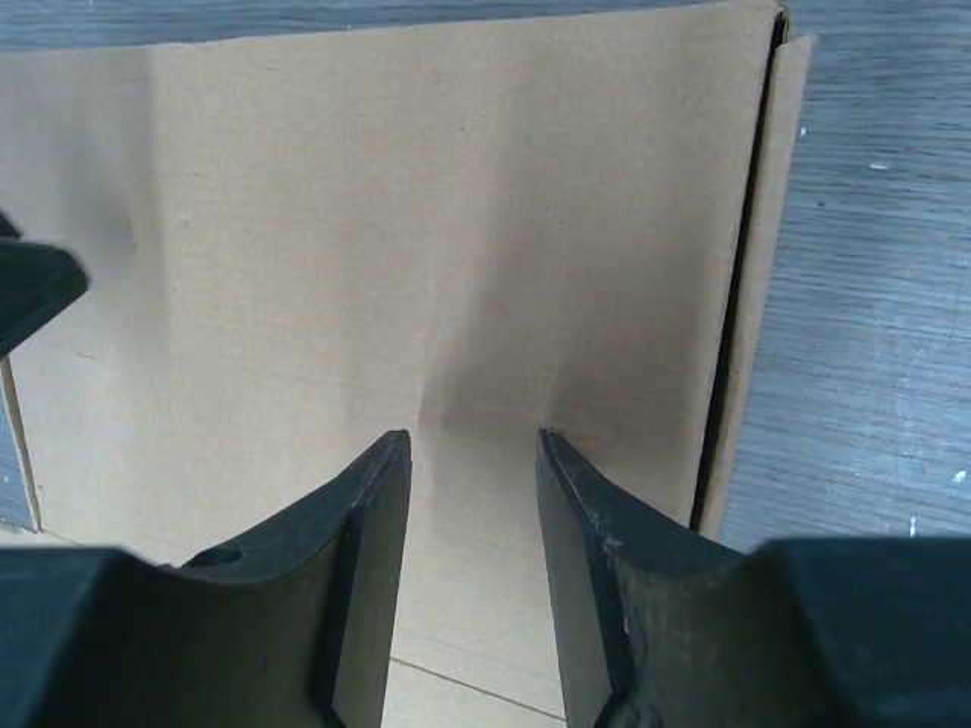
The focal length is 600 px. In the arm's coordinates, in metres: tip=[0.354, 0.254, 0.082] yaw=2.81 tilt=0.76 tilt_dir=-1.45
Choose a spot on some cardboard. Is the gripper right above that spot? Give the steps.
Cardboard: pixel (460, 234)
Where the gripper would land: (479, 433)
Error right in the image ~ -0.004 m
Error up in the image ~ 0.052 m
Image right, in the arm's axes = (cos(yaw), sin(yaw)) = (cos(2.81), sin(2.81)) = (-0.946, 0.326)
Image up, in the arm's axes = (-sin(yaw), cos(yaw)) = (-0.326, -0.946)
Move = error right * image right + error up * image up = -0.004 * (-0.946, 0.326) + 0.052 * (-0.326, -0.946) = (-0.013, -0.050) m
New position = tip + move = (0.354, 0.254) + (-0.013, -0.050) = (0.341, 0.204) m
Length of the move = sqrt((-0.013)**2 + (-0.050)**2) = 0.052 m
Lined up (within 0.02 m)? 0.052 >= 0.02, so no
